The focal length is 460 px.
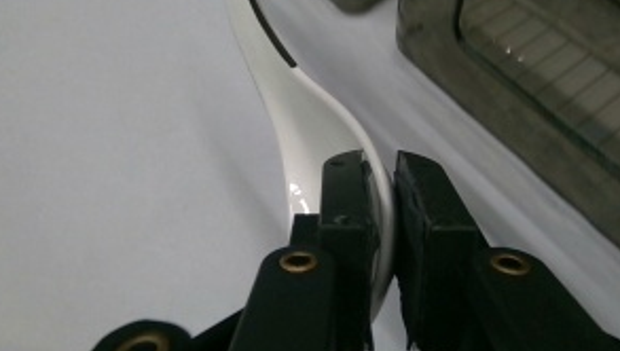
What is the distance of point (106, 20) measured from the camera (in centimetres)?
23.4

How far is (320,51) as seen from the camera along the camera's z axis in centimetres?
20.5

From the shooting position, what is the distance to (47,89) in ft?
0.71

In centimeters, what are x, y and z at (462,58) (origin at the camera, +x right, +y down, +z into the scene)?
(5.5, -4.2, 16.1)

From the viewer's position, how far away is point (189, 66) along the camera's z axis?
8.30 inches

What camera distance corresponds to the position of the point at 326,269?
6.7 cm

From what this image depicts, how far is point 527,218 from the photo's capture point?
15.7 centimetres

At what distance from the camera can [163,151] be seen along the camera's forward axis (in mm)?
191

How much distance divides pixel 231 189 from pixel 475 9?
0.11m

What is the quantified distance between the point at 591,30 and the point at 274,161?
11.5 cm

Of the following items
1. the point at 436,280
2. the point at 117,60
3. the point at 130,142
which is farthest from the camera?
the point at 117,60

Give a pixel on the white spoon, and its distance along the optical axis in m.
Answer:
(290,100), 0.123 m

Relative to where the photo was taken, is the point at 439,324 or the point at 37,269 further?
the point at 37,269

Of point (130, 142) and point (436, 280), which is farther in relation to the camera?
point (130, 142)

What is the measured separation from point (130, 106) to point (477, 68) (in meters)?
0.14

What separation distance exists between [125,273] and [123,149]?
0.05 metres

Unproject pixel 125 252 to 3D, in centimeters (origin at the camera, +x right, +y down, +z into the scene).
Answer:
(-6.6, 2.8, 17.1)

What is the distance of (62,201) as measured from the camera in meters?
0.18
